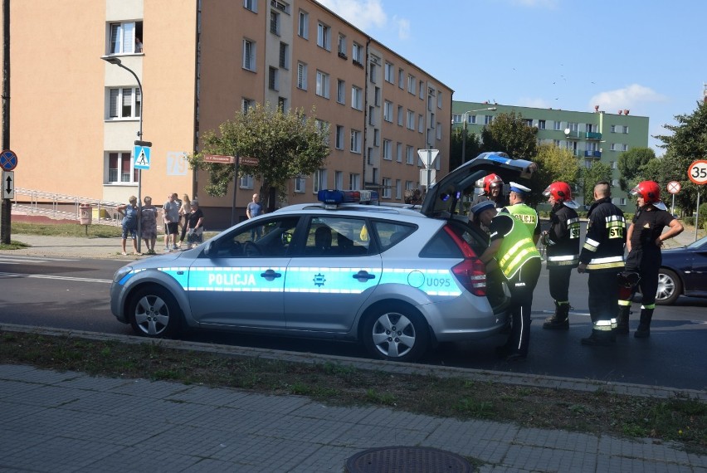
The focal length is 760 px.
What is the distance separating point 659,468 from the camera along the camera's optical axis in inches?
169

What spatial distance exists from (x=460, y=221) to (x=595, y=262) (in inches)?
73.7

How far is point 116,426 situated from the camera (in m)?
4.93

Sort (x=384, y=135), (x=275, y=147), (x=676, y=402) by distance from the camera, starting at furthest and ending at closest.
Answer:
1. (x=384, y=135)
2. (x=275, y=147)
3. (x=676, y=402)

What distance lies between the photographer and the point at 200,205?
31.8 meters

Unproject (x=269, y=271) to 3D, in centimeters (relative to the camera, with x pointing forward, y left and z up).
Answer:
(773, 85, -36)

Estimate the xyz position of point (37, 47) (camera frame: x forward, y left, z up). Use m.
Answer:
(34.62, 14.32, 8.56)

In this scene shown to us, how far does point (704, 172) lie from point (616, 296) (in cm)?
1348

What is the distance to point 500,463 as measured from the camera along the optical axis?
14.2 feet

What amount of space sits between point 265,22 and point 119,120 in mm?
8479

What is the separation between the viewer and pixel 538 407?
18.1ft

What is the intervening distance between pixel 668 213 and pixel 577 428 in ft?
17.1

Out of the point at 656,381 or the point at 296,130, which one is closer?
the point at 656,381

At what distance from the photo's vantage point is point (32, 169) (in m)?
34.8

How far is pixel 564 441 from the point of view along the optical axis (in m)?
4.75

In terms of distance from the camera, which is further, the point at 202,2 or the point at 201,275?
the point at 202,2

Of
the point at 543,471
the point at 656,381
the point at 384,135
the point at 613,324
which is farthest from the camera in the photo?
the point at 384,135

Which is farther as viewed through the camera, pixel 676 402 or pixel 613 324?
pixel 613 324

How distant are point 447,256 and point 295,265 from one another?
1540 millimetres

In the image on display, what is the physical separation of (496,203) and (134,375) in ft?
16.6

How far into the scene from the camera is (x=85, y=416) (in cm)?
512

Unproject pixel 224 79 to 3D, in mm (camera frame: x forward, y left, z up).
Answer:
(33094, 5594, 6817)

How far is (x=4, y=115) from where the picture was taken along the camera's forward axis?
2188cm
